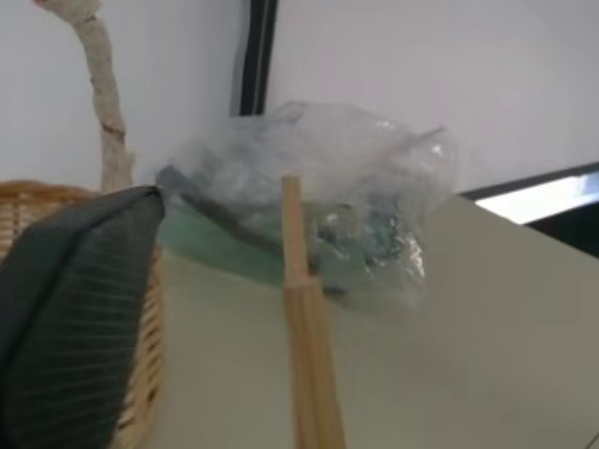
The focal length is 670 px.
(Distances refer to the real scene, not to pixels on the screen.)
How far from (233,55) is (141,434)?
56.6 cm

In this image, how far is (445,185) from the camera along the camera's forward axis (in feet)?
2.221

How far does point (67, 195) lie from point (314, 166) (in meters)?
0.256

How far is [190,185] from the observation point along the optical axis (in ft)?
1.774

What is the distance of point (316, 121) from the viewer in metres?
0.704

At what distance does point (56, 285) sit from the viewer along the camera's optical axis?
0.070 metres

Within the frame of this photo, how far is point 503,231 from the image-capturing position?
695 mm

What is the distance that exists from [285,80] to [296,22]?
83mm

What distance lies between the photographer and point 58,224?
8.0cm

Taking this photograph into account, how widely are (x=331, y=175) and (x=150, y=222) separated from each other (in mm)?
514

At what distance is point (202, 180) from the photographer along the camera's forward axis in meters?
0.550

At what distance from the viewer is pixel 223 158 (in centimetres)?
59.0

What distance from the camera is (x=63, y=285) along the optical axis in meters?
0.070

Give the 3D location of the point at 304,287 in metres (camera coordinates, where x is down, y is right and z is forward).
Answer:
(0.014, 0.001, 0.159)

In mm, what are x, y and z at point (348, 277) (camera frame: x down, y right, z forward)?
(40, 39, 526)

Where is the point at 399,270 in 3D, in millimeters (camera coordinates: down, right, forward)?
(36, 81, 545)
